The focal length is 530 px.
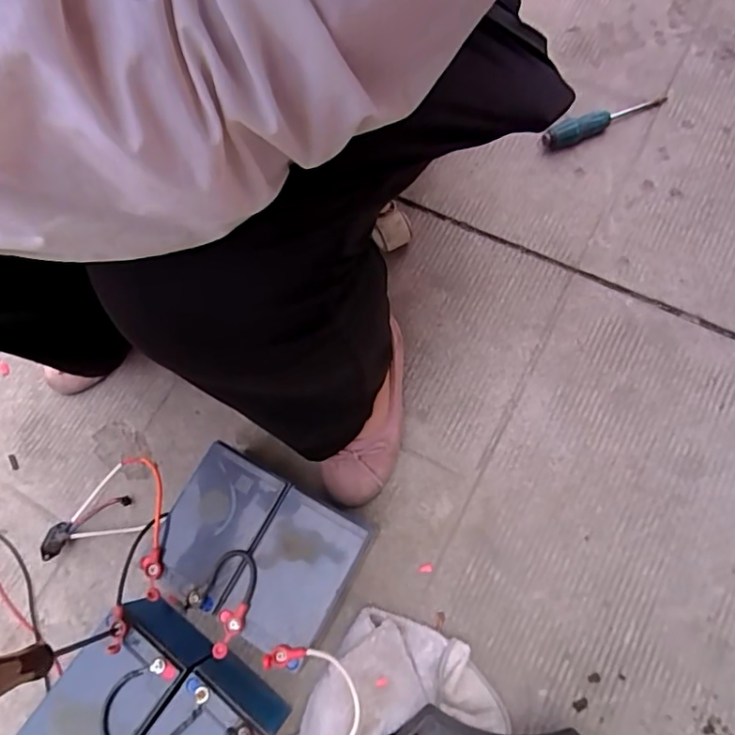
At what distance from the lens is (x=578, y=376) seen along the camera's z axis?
2.112ft

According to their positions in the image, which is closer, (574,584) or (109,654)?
(109,654)

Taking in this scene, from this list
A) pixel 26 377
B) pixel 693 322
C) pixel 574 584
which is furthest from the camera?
pixel 26 377

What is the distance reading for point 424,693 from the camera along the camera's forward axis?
0.54 metres

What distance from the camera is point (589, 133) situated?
726mm

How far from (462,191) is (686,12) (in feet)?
1.42

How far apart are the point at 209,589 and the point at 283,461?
0.558 ft

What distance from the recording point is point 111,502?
2.097ft

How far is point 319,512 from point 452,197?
45.9 cm

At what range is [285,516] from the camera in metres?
0.54

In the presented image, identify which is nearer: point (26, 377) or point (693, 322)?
point (693, 322)

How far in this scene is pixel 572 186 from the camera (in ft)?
2.34

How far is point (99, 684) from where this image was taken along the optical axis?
50.8 centimetres

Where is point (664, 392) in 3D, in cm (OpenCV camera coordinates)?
(35.4, 3.0, 62.9)

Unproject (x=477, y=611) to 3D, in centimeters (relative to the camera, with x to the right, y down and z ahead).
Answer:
(12.3, 27.3, 58.8)

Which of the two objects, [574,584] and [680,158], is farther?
[680,158]

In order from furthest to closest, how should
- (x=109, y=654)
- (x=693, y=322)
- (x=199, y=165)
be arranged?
(x=693, y=322)
(x=109, y=654)
(x=199, y=165)

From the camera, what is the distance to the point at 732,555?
58.5cm

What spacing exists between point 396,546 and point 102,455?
0.39 metres

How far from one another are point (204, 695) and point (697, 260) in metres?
0.75

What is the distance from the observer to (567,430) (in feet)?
2.06

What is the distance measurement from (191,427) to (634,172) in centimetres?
67.5

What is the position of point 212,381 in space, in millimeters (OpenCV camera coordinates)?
(-90, 8, 308)
